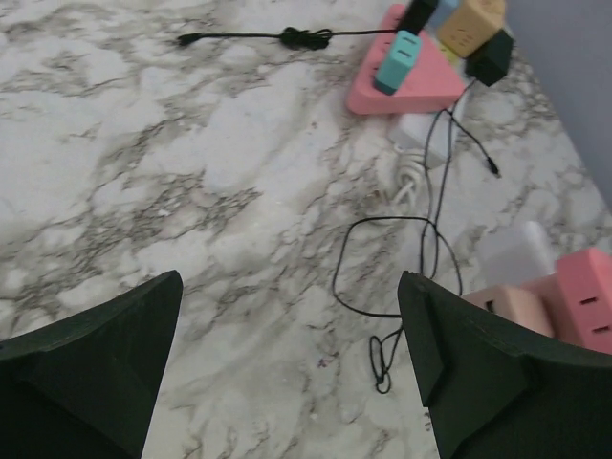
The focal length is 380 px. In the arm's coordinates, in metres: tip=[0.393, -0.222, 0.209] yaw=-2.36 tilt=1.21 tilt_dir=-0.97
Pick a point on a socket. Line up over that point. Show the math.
Socket: at (432, 86)
Spot straight below the gripper: (202, 316)
Offset right in the image ≈ 0.213 m
Offset up in the image ≈ 0.249 m
Image right, in the arm's axes = (cos(yaw), sin(yaw)) = (cos(-2.36), sin(-2.36)) = (-0.710, -0.704)
Image up, in the arm's axes = (-sin(yaw), cos(yaw)) = (0.704, -0.710)
Move = offset right · image right + offset up · image up = 0.213 · (-0.710, -0.704) + 0.249 · (0.704, -0.710) = (0.024, -0.327) m
New position = tip + move = (0.393, -0.222) + (0.024, -0.327) = (0.417, -0.549) m
Length of the move = √(0.024² + (-0.327)²) = 0.328 m
Lined up already (within 0.02 m)? 0.328 ≥ 0.02, so no
